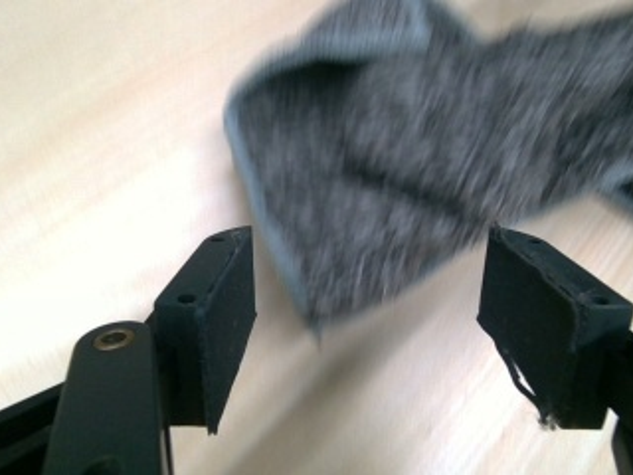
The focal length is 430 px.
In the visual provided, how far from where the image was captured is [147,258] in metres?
0.149

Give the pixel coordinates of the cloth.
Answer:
(428, 149)

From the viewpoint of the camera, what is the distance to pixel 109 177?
161 millimetres

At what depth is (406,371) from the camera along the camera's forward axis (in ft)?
0.467

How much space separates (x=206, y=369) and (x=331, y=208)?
0.090 meters

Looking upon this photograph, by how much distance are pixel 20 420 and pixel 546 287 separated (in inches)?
3.46

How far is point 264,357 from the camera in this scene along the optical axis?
0.139 meters

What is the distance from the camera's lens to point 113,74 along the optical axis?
0.182m

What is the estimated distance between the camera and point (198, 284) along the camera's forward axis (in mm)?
78

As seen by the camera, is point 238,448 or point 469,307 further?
point 469,307

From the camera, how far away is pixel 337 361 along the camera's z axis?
0.463 ft

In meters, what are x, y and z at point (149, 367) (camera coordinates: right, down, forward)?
(-0.024, 0.019, 0.062)

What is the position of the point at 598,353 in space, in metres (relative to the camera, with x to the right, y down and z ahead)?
(0.046, 0.019, 0.068)

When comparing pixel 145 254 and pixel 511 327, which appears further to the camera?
pixel 145 254

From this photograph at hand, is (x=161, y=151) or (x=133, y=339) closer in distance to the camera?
(x=133, y=339)

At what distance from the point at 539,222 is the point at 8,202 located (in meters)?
0.200

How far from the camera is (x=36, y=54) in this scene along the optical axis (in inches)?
7.16
